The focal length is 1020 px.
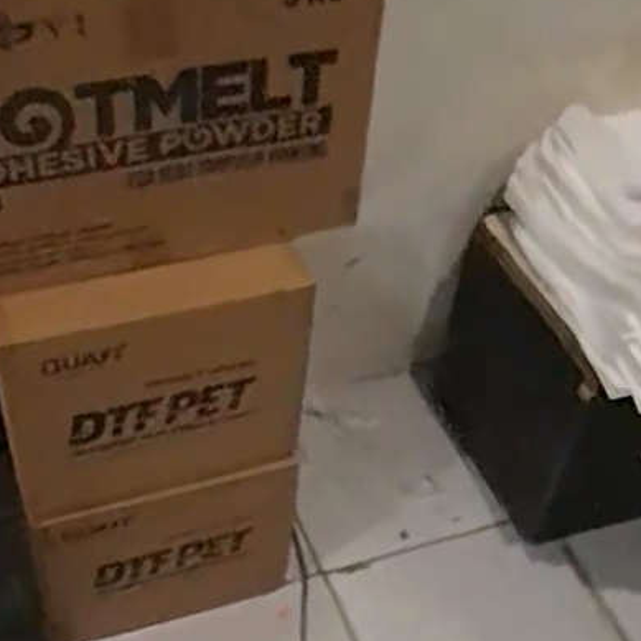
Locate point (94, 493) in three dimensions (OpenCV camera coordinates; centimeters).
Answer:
(-29.2, 22.3, 130.0)

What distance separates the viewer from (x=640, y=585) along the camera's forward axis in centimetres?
169.8

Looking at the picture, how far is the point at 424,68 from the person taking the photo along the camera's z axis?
1633mm

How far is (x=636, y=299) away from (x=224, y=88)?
68.1cm

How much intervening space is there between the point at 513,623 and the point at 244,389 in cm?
68.2

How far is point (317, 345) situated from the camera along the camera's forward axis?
76.38 inches

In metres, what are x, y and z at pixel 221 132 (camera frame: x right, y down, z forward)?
(-0.107, -0.202, 1.102)

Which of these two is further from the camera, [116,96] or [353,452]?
[353,452]

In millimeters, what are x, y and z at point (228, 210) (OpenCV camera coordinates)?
(-107, -127, 1173)

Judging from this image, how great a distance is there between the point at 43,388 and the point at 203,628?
0.593 m

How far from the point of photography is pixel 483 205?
1737mm

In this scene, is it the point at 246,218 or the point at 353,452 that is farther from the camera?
the point at 353,452

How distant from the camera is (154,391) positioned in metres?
1.205

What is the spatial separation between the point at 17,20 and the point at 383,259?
3.140ft

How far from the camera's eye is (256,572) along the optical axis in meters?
1.570

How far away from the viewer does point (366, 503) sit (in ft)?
5.677

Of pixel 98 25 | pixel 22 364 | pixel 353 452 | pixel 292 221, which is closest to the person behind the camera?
pixel 98 25

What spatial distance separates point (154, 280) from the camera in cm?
119.3

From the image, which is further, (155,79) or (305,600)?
(305,600)

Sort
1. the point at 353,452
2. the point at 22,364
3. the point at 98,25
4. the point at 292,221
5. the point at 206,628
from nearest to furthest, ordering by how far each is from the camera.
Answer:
the point at 98,25
the point at 22,364
the point at 292,221
the point at 206,628
the point at 353,452

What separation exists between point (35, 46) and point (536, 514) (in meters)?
1.159

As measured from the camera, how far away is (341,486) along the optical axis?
173.6cm

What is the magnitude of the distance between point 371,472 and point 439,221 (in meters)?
0.446
